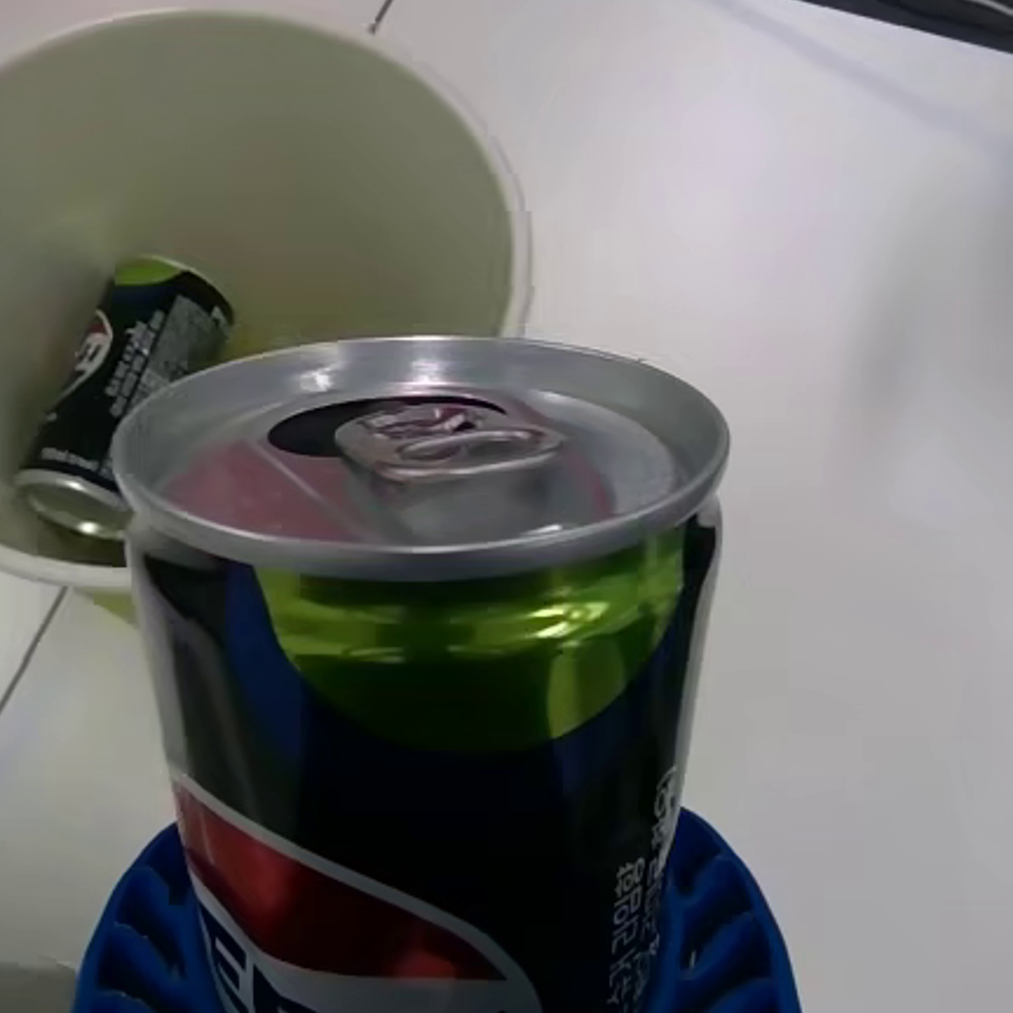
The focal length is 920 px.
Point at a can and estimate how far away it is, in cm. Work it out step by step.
Location: (146, 327)
Edges: (61, 523), (189, 267)
Size in pixels = sqrt((189 - 61)**2 + (523 - 267)**2) = 286 px
Actual size ~ 10.4 cm
Depth = focal length * actual size / size in pixels = 920 * 10.4 / 286 = 33.5 cm
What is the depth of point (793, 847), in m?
0.418
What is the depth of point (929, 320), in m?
0.529
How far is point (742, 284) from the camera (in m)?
0.537
